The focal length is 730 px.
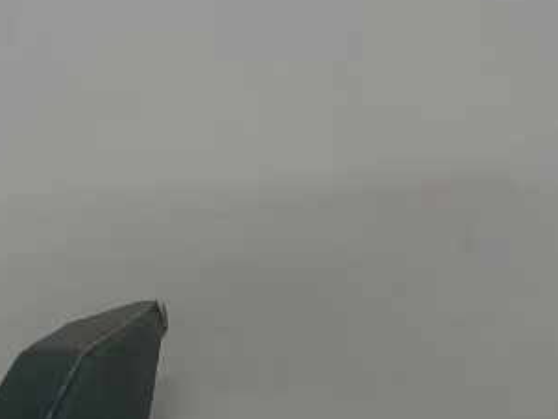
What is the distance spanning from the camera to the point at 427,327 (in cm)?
10.4

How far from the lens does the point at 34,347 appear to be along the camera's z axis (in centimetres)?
7.7

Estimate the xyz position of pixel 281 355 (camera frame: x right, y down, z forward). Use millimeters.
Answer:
(0, 21, 105)

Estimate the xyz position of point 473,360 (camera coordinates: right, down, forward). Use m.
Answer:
(0.027, 0.021, 0.100)

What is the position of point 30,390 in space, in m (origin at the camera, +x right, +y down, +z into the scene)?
(-0.023, 0.017, 0.069)

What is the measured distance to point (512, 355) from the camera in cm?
9.9

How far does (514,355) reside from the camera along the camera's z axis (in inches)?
3.91

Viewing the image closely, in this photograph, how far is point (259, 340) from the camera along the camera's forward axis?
0.11 m

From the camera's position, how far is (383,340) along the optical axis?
0.10 metres

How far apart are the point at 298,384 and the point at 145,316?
0.98 inches

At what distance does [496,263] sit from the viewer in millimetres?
108

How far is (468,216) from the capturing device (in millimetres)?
113

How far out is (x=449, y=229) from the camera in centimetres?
11.3
